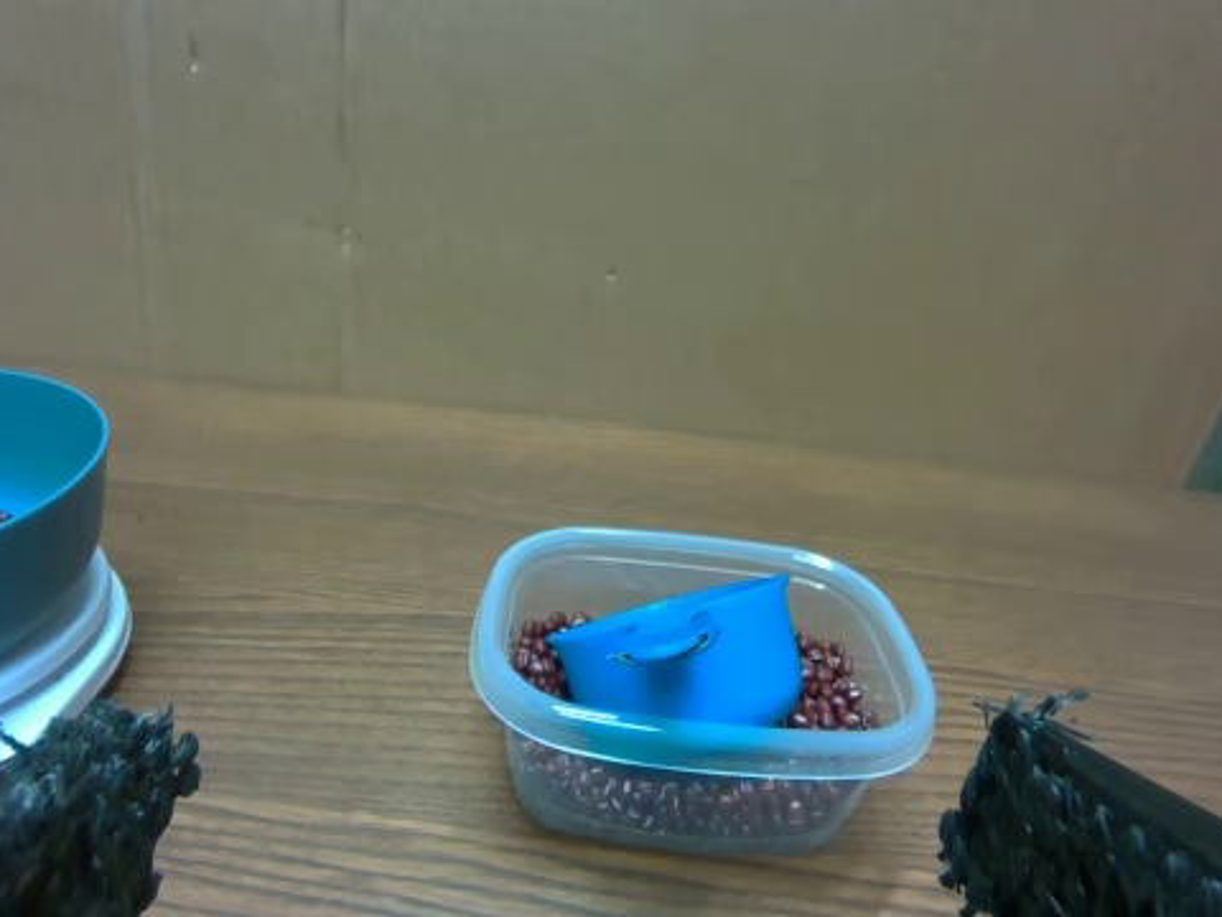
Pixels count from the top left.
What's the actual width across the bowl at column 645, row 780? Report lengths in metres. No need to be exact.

0.15

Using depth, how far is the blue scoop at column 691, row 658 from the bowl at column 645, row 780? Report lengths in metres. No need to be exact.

0.04

